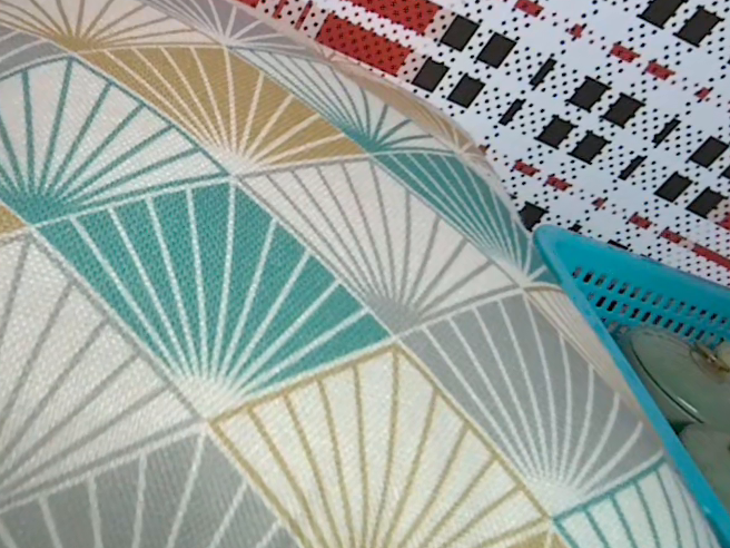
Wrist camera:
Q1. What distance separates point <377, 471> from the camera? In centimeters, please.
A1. 23.1 cm.

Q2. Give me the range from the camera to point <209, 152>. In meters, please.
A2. 0.246 m.

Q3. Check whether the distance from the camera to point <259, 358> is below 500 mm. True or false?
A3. True.

